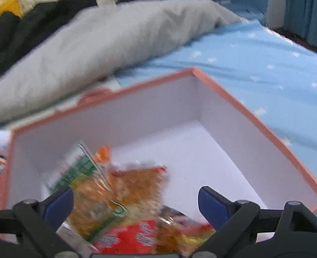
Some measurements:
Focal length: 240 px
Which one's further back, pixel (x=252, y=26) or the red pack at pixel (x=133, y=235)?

pixel (x=252, y=26)

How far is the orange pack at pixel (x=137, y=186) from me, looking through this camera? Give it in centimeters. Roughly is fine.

33cm

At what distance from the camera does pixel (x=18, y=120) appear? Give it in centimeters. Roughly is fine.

54cm

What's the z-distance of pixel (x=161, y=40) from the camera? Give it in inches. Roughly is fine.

25in

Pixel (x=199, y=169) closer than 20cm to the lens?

no

